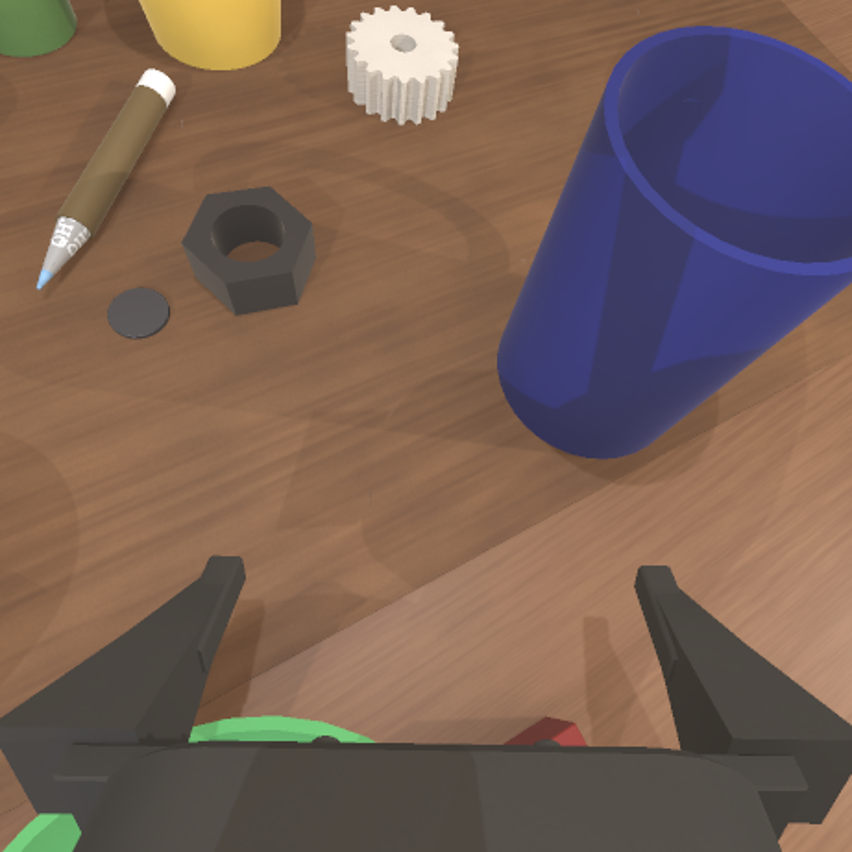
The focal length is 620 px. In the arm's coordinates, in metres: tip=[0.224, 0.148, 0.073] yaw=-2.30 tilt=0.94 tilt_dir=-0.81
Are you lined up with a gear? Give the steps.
Gear: pixel (401, 65)
Going straight down, the gripper lands at: (423, 595)
Error right in the picture ~ -0.019 m
Error up in the picture ~ 0.211 m
Picture right, in the arm's axes = (cos(yaw), sin(yaw)) = (cos(-2.30), sin(-2.30)) = (-0.666, -0.746)
Picture up, in the arm's axes = (-sin(yaw), cos(yaw)) = (0.746, -0.666)
Move = error right * picture right + error up * picture up = -0.019 * (-0.666, -0.746) + 0.211 * (0.746, -0.666) = (0.170, -0.126) m
Target = tip + move = (0.224, 0.148) + (0.170, -0.126) = (0.394, 0.022) m
Length of the move = sqrt(0.170**2 + (-0.126)**2) = 0.212 m
Lined up (within 0.02 m)? 0.212 >= 0.02, so no
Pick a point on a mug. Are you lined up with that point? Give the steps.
Mug: pixel (666, 285)
Going straight down, the gripper lands at: (423, 595)
Error right in the picture ~ 0.042 m
Error up in the picture ~ 0.055 m
Picture right, in the arm's axes = (cos(yaw), sin(yaw)) = (cos(-2.30), sin(-2.30)) = (-0.666, -0.746)
Picture up, in the arm's axes = (-sin(yaw), cos(yaw)) = (0.746, -0.666)
Move = error right * picture right + error up * picture up = 0.042 * (-0.666, -0.746) + 0.055 * (0.746, -0.666) = (0.013, -0.068) m
Target = tip + move = (0.224, 0.148) + (0.013, -0.068) = (0.237, 0.080) m
Length of the move = sqrt(0.013**2 + (-0.068)**2) = 0.069 m
Lined up (within 0.02 m)? 0.069 >= 0.02, so no
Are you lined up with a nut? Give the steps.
Nut: pixel (241, 228)
Going straight down, the gripper lands at: (423, 595)
Error right in the picture ~ -0.074 m
Error up in the picture ~ 0.127 m
Picture right, in the arm's axes = (cos(yaw), sin(yaw)) = (cos(-2.30), sin(-2.30)) = (-0.666, -0.746)
Picture up, in the arm's axes = (-sin(yaw), cos(yaw)) = (0.746, -0.666)
Move = error right * picture right + error up * picture up = -0.074 * (-0.666, -0.746) + 0.127 * (0.746, -0.666) = (0.144, -0.029) m
Target = tip + move = (0.224, 0.148) + (0.144, -0.029) = (0.368, 0.119) m
Length of the move = sqrt(0.144**2 + (-0.029)**2) = 0.147 m
Lined up (within 0.02 m)? 0.147 >= 0.02, so no
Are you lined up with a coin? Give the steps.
Coin: pixel (139, 313)
Going straight down, the gripper lands at: (423, 595)
Error right in the picture ~ -0.103 m
Error up in the picture ~ 0.092 m
Picture right, in the arm's axes = (cos(yaw), sin(yaw)) = (cos(-2.30), sin(-2.30)) = (-0.666, -0.746)
Picture up, in the arm's axes = (-sin(yaw), cos(yaw)) = (0.746, -0.666)
Move = error right * picture right + error up * picture up = -0.103 * (-0.666, -0.746) + 0.092 * (0.746, -0.666) = (0.137, 0.016) m
Target = tip + move = (0.224, 0.148) + (0.137, 0.016) = (0.361, 0.164) m
Length of the move = sqrt(0.137**2 + 0.016**2) = 0.138 m
Lined up (within 0.02 m)? 0.138 >= 0.02, so no
